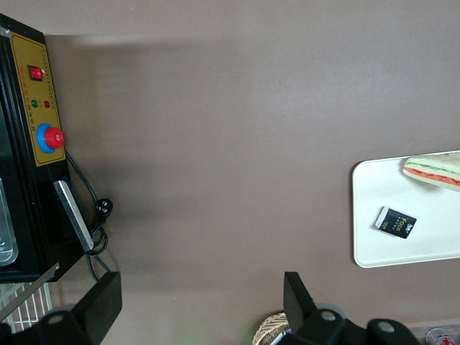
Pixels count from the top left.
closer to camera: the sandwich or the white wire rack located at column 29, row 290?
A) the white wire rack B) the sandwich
A)
